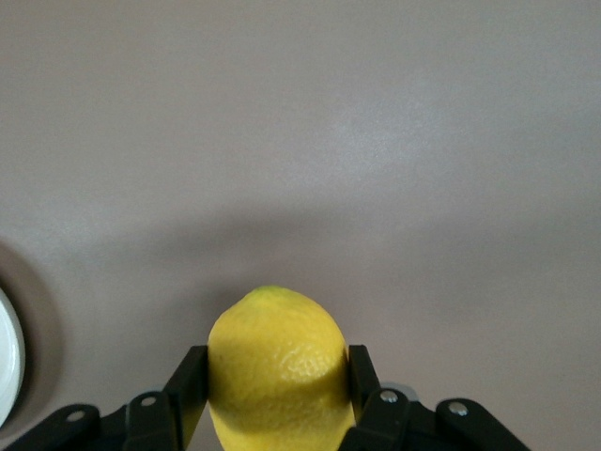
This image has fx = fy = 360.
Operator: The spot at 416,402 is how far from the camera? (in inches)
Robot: Approx. 4.7 in.
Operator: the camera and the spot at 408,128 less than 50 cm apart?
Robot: Yes.
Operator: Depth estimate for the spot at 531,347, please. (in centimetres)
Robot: Approx. 30.3 cm.
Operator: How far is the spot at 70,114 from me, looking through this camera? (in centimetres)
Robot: Approx. 29.4 cm.
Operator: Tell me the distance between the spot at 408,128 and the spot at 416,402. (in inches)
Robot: Approx. 8.8 in.
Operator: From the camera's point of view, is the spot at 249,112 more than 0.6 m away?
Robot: No.
